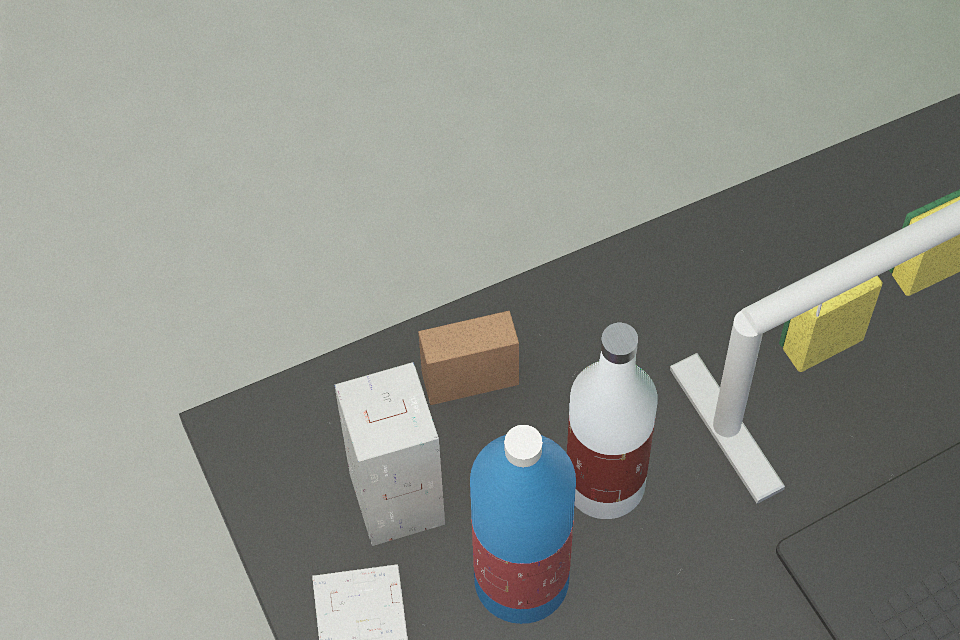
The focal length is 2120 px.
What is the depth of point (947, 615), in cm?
192.5
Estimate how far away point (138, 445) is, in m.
2.745
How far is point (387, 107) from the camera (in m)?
2.978
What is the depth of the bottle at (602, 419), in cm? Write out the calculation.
Physical size ≈ 7.3 cm
Opposite edges: (569, 417), (653, 423)
Apparent size = sqrt((653 - 569)^2 + (423 - 417)^2) = 84 px
Depth = focal length * physical size / apparent size = 2120 * 7.3 / 84 = 184.2 cm
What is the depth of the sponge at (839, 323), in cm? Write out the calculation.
Physical size ≈ 9.6 cm
Opposite edges: (785, 351), (874, 306)
Apparent size = sqrt((874 - 785)^2 + (351 - 306)^2) = 100 px
Depth = focal length * physical size / apparent size = 2120 * 9.6 / 100 = 203.5 cm
